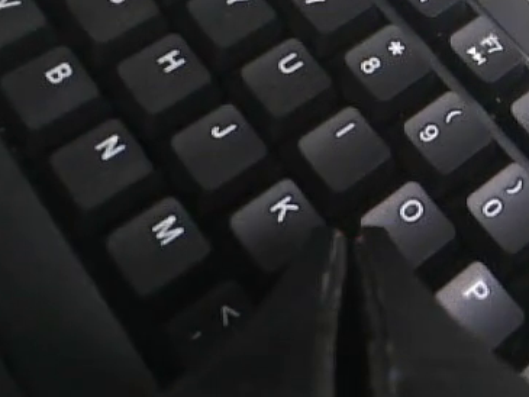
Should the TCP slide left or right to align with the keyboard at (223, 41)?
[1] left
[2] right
1
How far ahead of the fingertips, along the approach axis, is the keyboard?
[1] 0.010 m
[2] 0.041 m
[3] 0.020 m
2
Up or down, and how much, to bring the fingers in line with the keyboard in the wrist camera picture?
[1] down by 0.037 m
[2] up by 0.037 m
2
